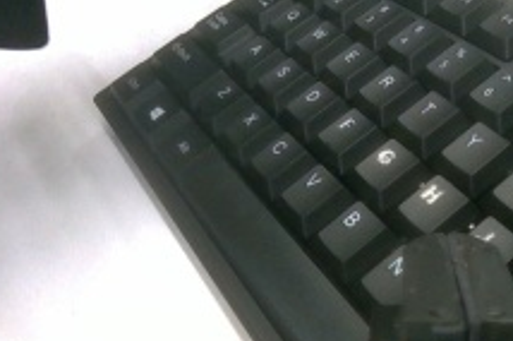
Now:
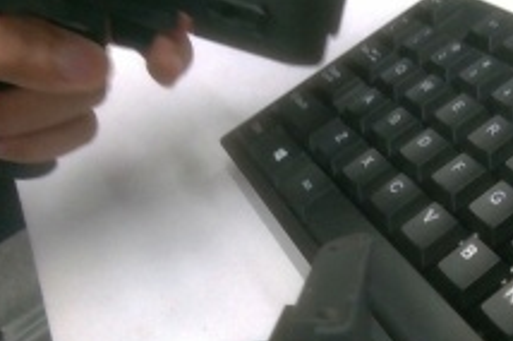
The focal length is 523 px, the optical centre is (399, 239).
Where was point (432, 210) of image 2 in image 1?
[316, 173]
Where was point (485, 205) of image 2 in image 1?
[373, 166]
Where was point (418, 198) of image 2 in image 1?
[302, 159]
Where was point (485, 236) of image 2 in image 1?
[371, 201]
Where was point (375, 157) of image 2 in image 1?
[258, 114]
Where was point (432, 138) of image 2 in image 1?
[322, 91]
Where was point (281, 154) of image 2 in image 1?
[158, 113]
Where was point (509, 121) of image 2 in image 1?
[405, 72]
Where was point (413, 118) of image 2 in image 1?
[303, 70]
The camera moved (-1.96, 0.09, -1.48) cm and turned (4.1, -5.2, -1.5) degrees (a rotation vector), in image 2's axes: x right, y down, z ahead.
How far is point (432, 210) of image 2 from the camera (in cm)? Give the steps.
Match in image 1: (316, 173)
Lens distortion: small
Without the rotation = (316, 173) rotated by (-4.1, 5.2, 1.5) degrees = (366, 210)
Shift in x = 366 - 432 = -66 px
Pixels from centre = 366 - 399 = -33 px
Depth = (focal length × move right - pixels from centre × move ahead) / shift = (523 × (-1.96) - (-33) × (-1.48)) / (-66) = (-1025.08 - 48.84) / (-66) = -1073.92 / (-66) = 16.3 cm
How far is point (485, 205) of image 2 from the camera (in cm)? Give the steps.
Match in image 1: (373, 166)
Lens distortion: small
Without the rotation = (373, 166) rotated by (-4.1, 5.2, 1.5) degrees = (422, 204)
Shift in x = 422 - 485 = -63 px
Pixels from centre = 422 - 399 = 23 px
Depth = (focal length × move right - pixels from centre × move ahead) / shift = (523 × (-1.96) - 23 × (-1.48)) / (-63) = (-1025.08 - (-34.04)) / (-63) = -991.04 / (-63) = 15.7 cm
